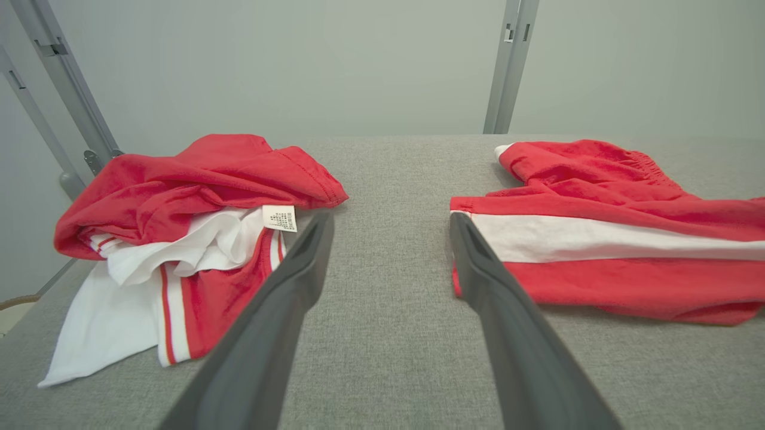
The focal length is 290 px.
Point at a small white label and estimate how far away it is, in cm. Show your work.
Position in the image: (277, 214)
Endpoints: (264, 217), (295, 218)
Span in pixels = √((295 - 264)² + (218 - 217)²) = 31 px
True span ≈ 2.5 cm
Depth = focal length · true span / span in pixels = 290 · 2.5 / 31 = 23.4 cm
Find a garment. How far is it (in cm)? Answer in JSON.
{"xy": [612, 242], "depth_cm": 19.8}
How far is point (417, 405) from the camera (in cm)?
15.7
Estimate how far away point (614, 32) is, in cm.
64.3
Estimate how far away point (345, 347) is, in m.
0.181
